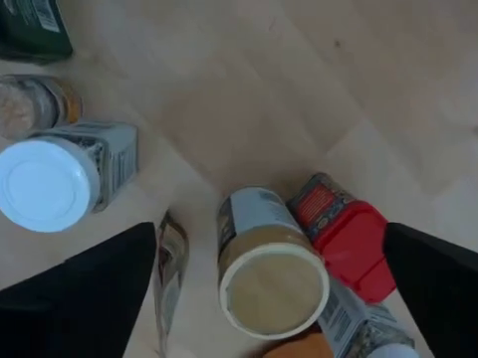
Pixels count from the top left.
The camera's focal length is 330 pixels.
What distance is the brown packet near (171,262) from the robot's fingertips in inches? Answer: 5.2 inches
Which way is the white-lidded jar near (61,173) from the gripper, left or right? Answer: left
From where the fingers are now, what move reaches the tan cylinder? Give all three directions. I need it in inches. Answer: 0.3 inches right, then 2.0 inches down, then 1.8 inches forward
Does the TCP fall short of the white-lidded jar near (61,173) after 0.9 inches along its heading? Answer: yes
